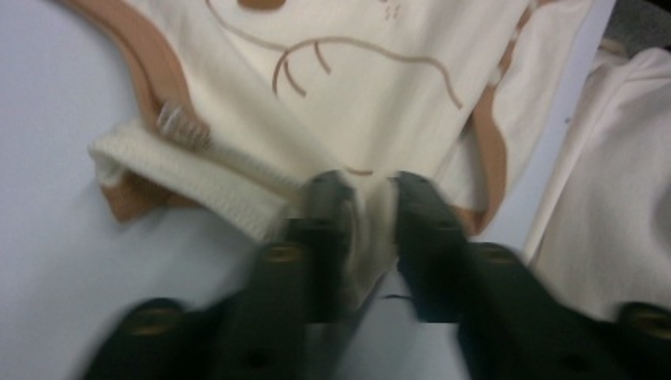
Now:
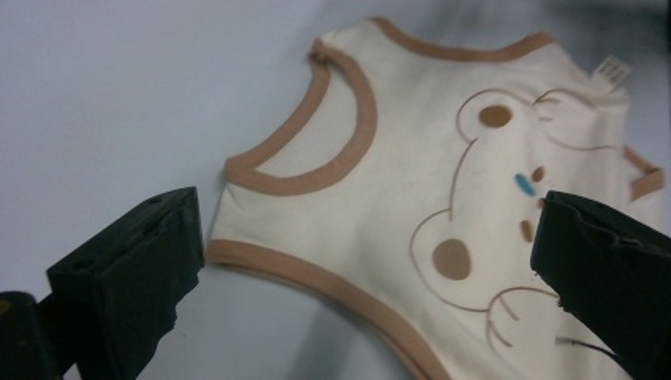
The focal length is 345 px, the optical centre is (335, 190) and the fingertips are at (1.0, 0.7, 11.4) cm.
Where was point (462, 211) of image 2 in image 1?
out of view
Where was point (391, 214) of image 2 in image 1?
out of view
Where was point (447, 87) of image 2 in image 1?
out of view
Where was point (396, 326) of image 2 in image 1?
[134, 26]
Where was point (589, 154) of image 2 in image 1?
out of view
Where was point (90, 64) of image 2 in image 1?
out of view
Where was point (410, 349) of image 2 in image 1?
[137, 46]
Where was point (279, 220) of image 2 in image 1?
out of view
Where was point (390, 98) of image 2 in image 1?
out of view
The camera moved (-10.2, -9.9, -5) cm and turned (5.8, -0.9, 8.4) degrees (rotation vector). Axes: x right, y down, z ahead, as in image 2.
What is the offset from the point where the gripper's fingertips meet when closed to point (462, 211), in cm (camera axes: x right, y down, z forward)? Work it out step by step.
In image 1: out of view, so can't triangulate
Depth by eye ≈ 20.7 cm
Right of the camera = (x - centre x) × depth / focal length = (462 - 335) × 20.7 / 345 = 7.6 cm
Down from the camera = (y - centre y) × depth / focal length = (211 - 190) × 20.7 / 345 = 1.3 cm
From the fingertips = (right, down, depth) - fingertips = (7.6, 1.3, 20.7) - (1.0, 0.7, 11.4) = (6.6, 0.6, 9.3) cm
If I closed now, would that point be between the fingertips? no
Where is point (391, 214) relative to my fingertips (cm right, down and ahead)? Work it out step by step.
In image 1: out of view, so can't triangulate
Depth by eye ≈ 20.1 cm
Right of the camera = (x - centre x) × depth / focal length = (391 - 335) × 20.1 / 345 = 3.3 cm
Down from the camera = (y - centre y) × depth / focal length = (214 - 190) × 20.1 / 345 = 1.4 cm
From the fingertips = (right, down, depth) - fingertips = (3.3, 1.4, 20.1) - (1.0, 0.7, 11.4) = (2.3, 0.7, 8.7) cm
If I closed now, would that point be between the fingertips? no
